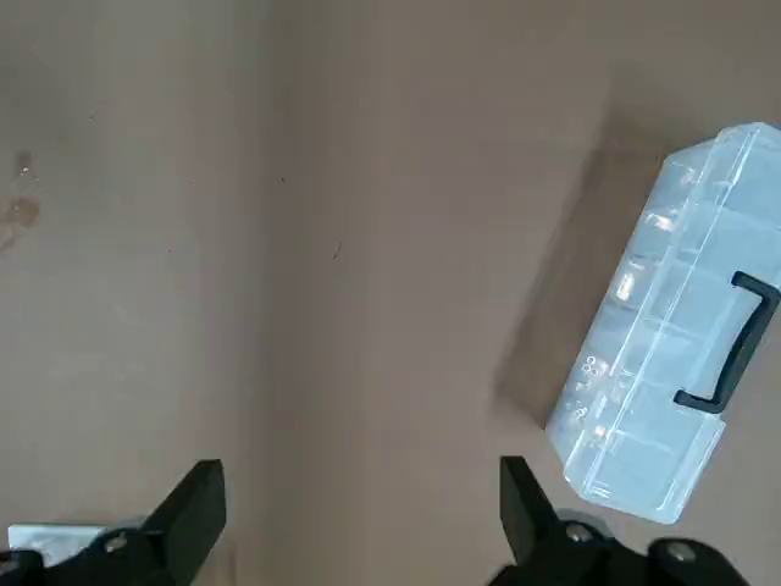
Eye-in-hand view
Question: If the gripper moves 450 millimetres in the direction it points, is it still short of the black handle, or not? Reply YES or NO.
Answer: NO

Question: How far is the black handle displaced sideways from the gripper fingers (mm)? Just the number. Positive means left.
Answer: -331

